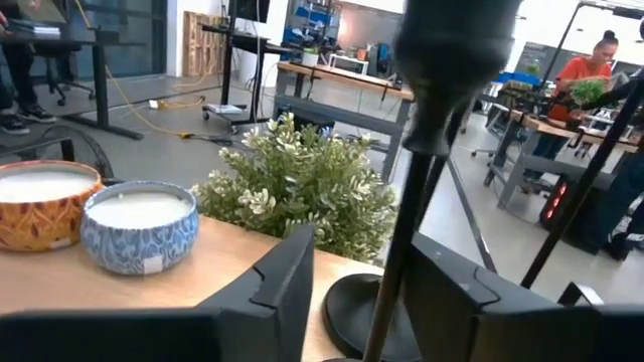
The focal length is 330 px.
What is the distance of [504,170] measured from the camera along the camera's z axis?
3306 mm

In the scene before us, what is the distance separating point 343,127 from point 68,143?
295.4 cm

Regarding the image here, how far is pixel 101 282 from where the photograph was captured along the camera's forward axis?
0.179 metres

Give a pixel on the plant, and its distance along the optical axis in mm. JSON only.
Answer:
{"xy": [303, 196], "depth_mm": 258}

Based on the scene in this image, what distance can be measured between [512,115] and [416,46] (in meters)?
3.679

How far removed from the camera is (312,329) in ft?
0.589

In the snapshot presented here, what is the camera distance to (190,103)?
3.958 m

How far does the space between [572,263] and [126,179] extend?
319.0 centimetres

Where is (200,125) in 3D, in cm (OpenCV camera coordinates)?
(-132.7, -58.9, 337.2)

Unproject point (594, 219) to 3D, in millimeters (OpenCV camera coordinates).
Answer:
(2157, 308, 2626)

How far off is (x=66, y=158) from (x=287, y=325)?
0.942ft

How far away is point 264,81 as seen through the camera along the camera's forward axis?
3.585 m

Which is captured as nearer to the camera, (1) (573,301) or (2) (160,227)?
(2) (160,227)

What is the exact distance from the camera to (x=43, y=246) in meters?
0.185

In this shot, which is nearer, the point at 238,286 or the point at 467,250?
the point at 238,286

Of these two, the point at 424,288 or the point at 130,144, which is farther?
the point at 130,144

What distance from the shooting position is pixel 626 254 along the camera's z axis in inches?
103.32

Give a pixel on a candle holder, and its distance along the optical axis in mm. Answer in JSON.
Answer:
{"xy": [423, 151], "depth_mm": 75}

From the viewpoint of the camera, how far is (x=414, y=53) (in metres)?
0.067
